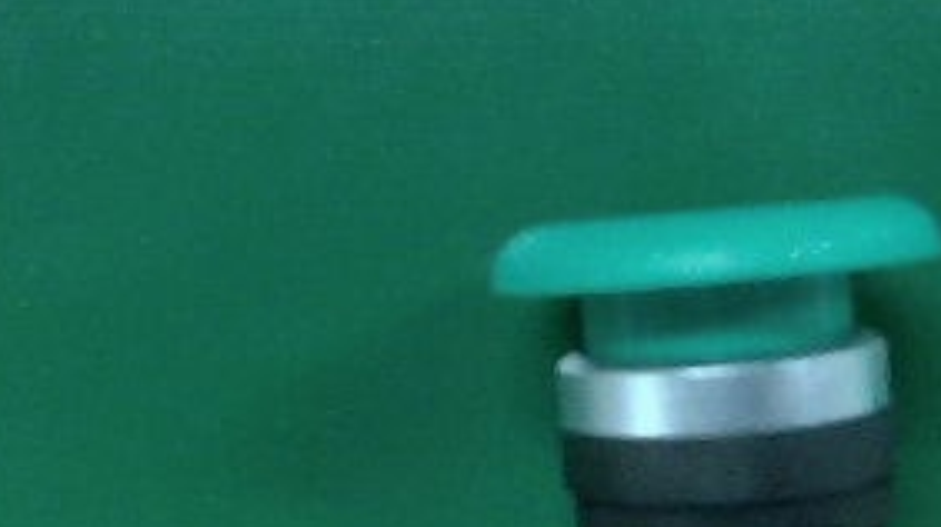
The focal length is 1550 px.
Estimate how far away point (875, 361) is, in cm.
13.3
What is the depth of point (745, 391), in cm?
13.0
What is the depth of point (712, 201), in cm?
14.8
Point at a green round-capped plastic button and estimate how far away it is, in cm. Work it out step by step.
Pixel: (742, 281)
Opposite edges: (714, 212), (727, 362)
Size in pixels = sqrt((727 - 714)**2 + (362 - 212)**2) = 151 px
Physical size ~ 1.3 cm
Distance = focal length * physical size / size in pixels = 1550 * 1.3 / 151 = 13.3 cm
